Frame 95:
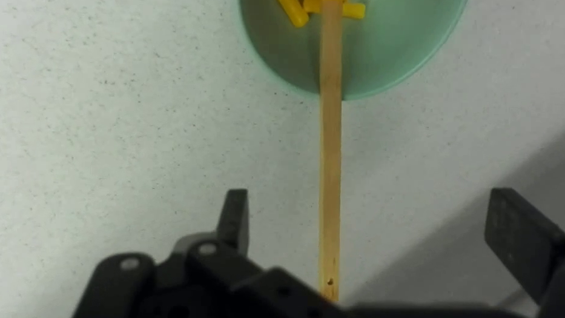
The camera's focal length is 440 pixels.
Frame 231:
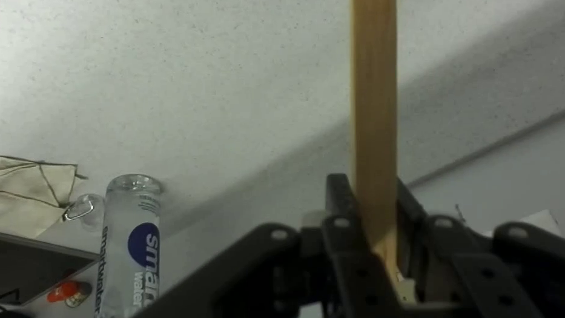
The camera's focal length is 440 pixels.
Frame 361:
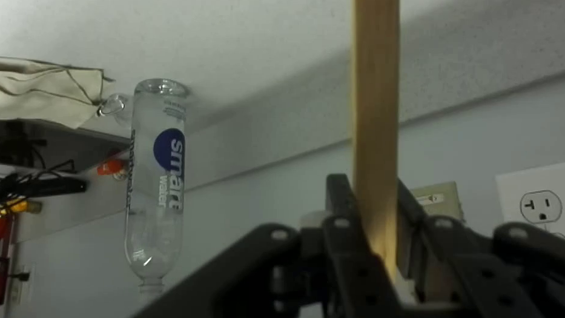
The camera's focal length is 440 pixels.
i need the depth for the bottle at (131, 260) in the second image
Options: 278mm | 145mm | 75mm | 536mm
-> 536mm
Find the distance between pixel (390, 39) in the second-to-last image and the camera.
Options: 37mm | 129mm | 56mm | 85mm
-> 129mm
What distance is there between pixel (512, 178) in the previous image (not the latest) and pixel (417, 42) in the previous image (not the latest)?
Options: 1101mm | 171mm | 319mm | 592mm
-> 171mm
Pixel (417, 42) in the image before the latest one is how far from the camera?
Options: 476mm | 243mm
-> 476mm
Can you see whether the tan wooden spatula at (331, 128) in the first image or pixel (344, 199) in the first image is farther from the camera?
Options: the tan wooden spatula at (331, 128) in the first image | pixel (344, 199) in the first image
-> pixel (344, 199) in the first image
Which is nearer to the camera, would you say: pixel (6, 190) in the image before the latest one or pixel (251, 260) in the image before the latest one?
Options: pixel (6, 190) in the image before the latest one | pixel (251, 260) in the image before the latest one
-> pixel (251, 260) in the image before the latest one
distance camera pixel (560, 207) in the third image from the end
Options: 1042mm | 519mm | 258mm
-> 519mm
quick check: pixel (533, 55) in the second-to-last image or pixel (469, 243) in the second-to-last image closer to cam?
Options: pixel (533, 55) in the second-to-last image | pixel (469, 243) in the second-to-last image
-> pixel (469, 243) in the second-to-last image
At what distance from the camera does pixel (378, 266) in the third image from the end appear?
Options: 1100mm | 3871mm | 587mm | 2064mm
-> 587mm
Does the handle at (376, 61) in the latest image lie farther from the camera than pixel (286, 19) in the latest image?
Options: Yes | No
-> No
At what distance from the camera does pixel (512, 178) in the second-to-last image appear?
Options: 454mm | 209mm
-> 454mm
